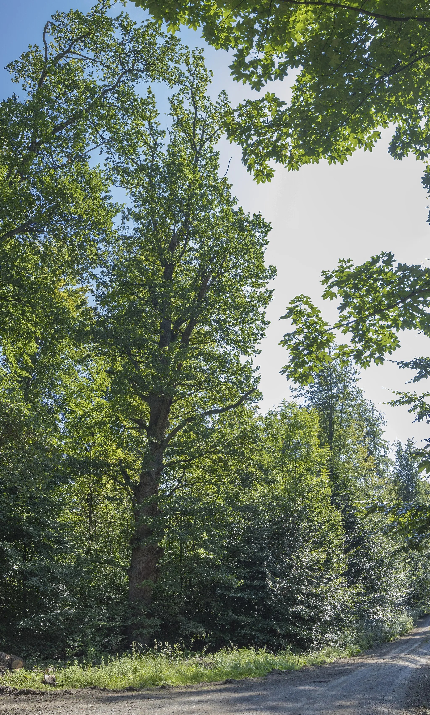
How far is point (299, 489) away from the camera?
58.7 ft

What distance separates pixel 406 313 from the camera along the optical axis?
6586 mm

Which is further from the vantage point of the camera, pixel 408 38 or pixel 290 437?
pixel 290 437

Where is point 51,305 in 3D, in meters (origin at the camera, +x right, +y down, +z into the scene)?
(-4.73, -1.52, 13.06)

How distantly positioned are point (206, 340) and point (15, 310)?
670 centimetres

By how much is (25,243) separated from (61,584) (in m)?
9.94

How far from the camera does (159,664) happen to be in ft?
31.1

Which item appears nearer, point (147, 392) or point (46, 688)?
point (46, 688)

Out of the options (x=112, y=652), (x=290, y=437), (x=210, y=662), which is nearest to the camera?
(x=210, y=662)

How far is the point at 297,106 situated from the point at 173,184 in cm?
953

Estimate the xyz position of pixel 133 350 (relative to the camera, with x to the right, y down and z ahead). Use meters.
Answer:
(-2.62, -0.21, 14.49)

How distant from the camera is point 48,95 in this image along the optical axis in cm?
1271

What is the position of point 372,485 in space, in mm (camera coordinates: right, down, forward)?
(11094, 9029, 31828)

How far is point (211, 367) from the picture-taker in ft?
50.6

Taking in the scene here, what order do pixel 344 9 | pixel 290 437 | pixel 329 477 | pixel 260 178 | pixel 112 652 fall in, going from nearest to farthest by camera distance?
pixel 344 9 < pixel 260 178 < pixel 112 652 < pixel 290 437 < pixel 329 477

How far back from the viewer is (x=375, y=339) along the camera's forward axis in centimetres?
707

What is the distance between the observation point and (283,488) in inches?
717

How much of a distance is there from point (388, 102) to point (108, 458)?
12.3 metres

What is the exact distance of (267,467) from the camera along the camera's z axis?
19938mm

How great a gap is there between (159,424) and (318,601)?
325 inches

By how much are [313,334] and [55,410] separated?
10.4m

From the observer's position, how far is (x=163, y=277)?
53.6 feet

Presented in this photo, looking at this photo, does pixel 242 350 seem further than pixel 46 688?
Yes
